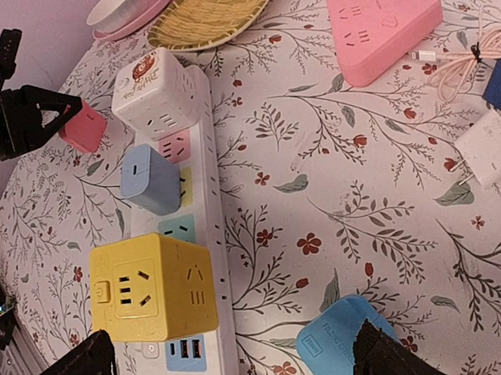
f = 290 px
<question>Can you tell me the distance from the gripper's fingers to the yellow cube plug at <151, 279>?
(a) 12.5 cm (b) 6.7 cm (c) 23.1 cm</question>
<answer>(b)</answer>
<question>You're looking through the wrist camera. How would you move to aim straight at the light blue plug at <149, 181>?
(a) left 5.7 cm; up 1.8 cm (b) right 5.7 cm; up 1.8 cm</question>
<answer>(a)</answer>
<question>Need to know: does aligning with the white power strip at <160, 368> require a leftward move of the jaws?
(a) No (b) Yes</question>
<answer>(b)</answer>
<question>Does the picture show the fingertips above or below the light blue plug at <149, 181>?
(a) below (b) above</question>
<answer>(a)</answer>
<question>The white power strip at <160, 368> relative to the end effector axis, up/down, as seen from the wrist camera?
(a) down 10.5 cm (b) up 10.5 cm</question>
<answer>(a)</answer>
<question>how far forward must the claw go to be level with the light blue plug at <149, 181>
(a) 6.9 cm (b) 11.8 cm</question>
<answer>(b)</answer>
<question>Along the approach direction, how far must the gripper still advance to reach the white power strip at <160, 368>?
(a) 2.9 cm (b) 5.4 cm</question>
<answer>(b)</answer>
